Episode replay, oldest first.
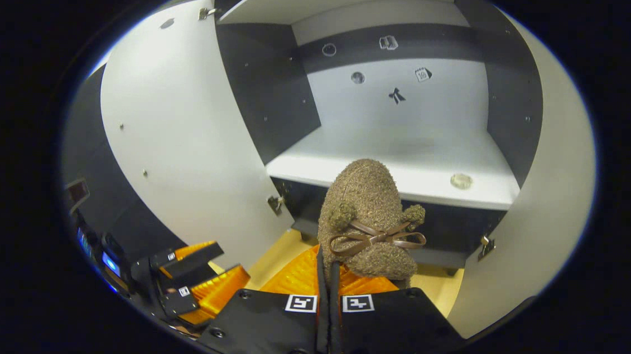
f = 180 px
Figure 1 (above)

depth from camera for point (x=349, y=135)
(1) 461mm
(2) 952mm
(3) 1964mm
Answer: 1
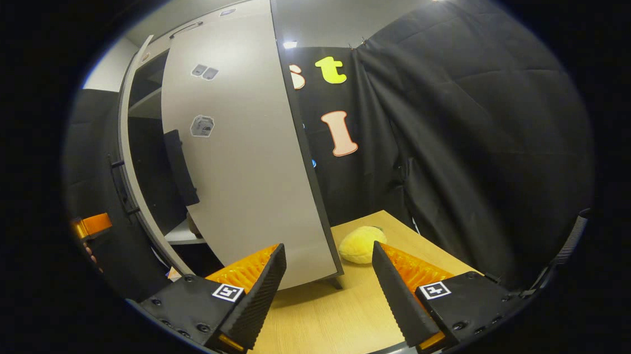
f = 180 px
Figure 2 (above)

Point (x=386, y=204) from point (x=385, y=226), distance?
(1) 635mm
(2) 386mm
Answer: 2
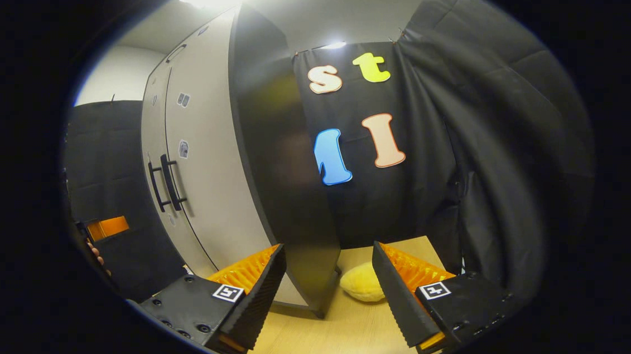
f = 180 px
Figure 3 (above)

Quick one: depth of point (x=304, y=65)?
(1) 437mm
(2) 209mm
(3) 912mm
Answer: 3
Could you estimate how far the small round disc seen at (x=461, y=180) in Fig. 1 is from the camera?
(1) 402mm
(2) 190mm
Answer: 2
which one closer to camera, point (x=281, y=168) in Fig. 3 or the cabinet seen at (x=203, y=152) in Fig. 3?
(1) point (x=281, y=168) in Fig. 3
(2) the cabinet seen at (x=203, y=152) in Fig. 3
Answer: 2
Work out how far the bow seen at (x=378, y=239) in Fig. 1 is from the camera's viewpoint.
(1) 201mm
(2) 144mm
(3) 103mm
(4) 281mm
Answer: 3
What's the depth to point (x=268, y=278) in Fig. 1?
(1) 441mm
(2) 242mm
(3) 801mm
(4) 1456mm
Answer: 1
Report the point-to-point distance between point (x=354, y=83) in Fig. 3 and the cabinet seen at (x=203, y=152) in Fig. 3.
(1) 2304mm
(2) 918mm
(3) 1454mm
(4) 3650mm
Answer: 2
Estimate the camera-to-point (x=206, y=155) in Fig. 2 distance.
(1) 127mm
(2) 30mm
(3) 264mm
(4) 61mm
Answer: 3
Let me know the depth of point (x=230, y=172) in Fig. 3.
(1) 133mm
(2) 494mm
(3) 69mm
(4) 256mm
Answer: 4
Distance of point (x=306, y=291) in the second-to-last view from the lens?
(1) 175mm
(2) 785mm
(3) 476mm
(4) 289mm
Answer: 3
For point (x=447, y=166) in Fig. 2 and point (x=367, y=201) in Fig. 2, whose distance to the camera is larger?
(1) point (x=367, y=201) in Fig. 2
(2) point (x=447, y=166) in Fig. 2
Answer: 1
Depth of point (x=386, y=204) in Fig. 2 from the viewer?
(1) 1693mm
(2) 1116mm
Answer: 2
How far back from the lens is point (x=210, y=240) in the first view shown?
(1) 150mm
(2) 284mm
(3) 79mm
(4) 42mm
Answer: 2
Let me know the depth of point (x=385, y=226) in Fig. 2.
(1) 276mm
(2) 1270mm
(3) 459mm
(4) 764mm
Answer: 4
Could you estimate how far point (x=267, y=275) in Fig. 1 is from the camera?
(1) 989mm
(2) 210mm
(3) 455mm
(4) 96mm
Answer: 3
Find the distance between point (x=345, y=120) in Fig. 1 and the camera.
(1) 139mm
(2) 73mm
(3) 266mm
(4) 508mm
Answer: 4
